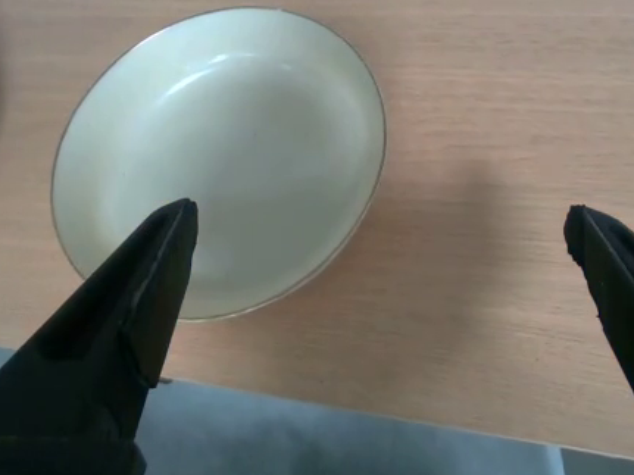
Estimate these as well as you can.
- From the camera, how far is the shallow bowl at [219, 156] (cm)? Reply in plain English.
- 20.4 centimetres or so.
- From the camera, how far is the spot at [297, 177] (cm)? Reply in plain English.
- 19.3 centimetres or so.
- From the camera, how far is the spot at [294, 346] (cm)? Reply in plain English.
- 17.2 centimetres or so.
